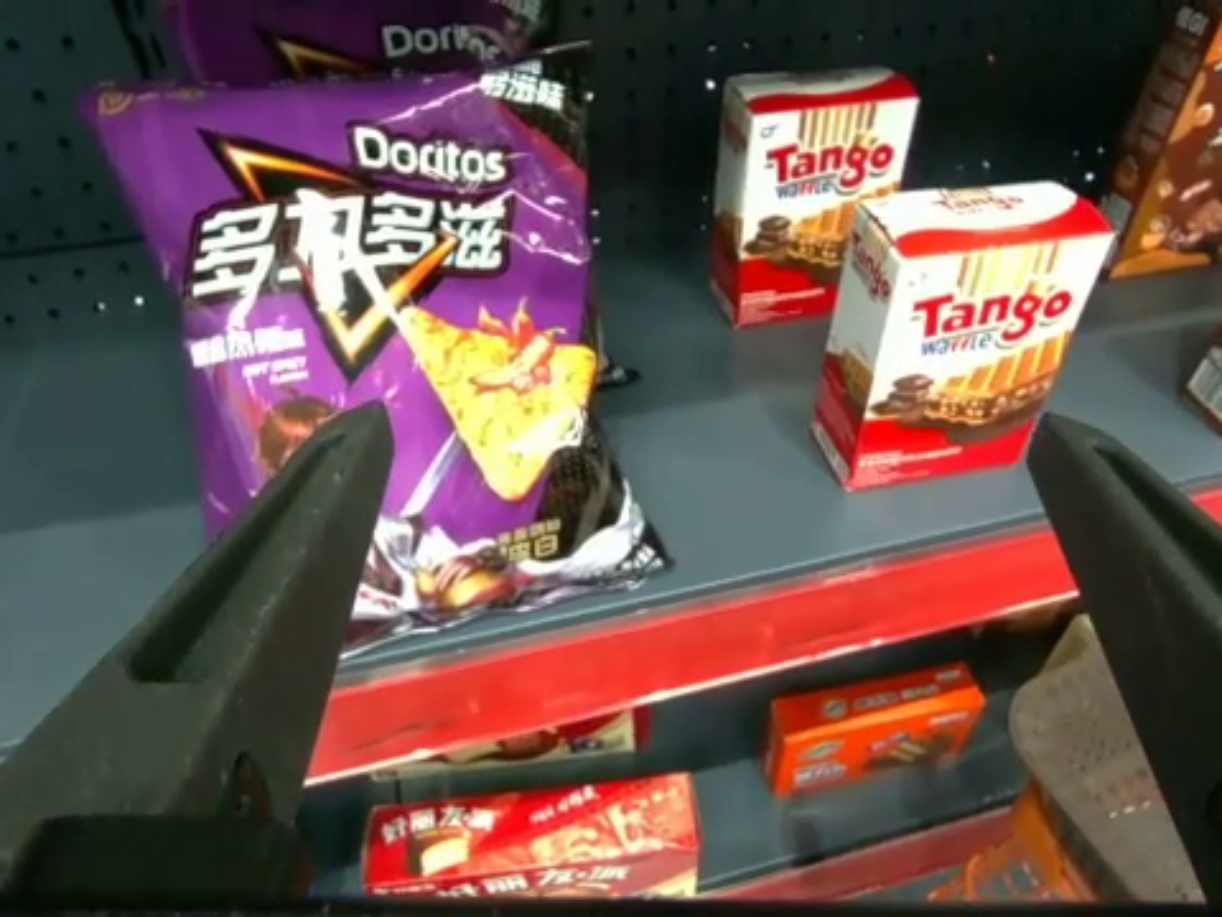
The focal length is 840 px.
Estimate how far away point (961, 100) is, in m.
0.567
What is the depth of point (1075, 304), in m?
0.366
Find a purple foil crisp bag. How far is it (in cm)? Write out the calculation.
Pixel: (365, 207)
Opposite edges: (331, 81), (428, 628)
Apparent size = sqrt((428 - 331)^2 + (628 - 81)^2) = 556 px
True size ≈ 21.7 cm
Distance from the camera = focal length * true size / apparent size = 840 * 21.7 / 556 = 32.8 cm
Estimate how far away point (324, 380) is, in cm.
30.9
